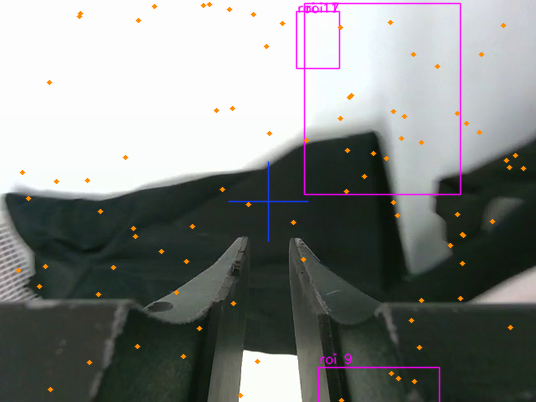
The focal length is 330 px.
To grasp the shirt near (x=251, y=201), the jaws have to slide left.
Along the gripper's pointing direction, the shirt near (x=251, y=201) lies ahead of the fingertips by 11 cm.
